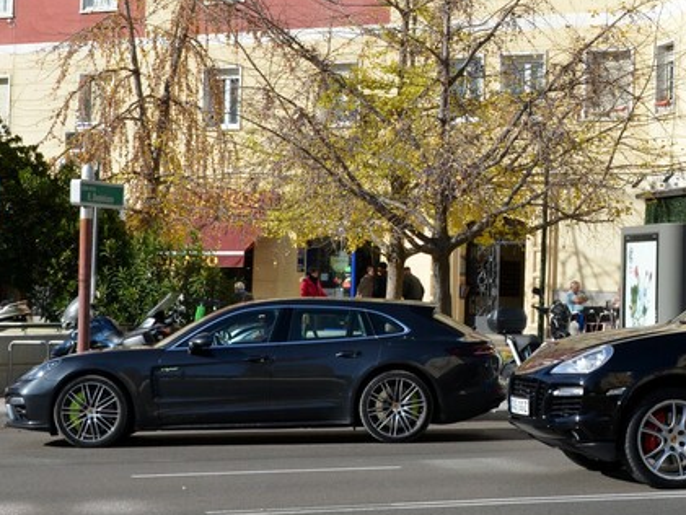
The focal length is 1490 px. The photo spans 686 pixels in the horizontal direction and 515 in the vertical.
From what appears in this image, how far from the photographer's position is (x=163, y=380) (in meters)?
15.1

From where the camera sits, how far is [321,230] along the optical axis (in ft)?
78.3

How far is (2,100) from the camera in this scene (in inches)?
1429

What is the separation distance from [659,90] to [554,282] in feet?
20.1

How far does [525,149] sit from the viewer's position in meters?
21.1

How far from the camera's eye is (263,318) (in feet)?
50.6

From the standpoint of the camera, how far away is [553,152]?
21.0 meters

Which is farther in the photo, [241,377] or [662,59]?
[662,59]

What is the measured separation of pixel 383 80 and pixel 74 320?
6.08 meters

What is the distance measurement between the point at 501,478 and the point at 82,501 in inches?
136

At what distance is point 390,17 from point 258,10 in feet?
21.0

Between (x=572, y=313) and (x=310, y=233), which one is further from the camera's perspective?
(x=572, y=313)

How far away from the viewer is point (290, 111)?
21.3 metres

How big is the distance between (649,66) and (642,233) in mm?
2920

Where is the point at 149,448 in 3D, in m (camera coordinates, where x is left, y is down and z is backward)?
(1.94, 1.92, -14.95)

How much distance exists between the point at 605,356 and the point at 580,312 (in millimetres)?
18613

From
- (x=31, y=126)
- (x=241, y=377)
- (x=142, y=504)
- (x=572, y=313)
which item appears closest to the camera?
(x=142, y=504)

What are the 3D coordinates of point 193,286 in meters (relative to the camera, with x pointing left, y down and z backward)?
(2.34, 0.44, -23.28)

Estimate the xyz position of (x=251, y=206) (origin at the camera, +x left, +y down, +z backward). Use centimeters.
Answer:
(150, -85, -2458)

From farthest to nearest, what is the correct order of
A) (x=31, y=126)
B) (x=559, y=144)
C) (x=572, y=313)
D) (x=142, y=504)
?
(x=31, y=126), (x=572, y=313), (x=559, y=144), (x=142, y=504)

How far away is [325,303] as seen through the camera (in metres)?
15.5

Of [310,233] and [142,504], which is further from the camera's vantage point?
[310,233]

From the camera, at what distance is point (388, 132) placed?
21.8 m
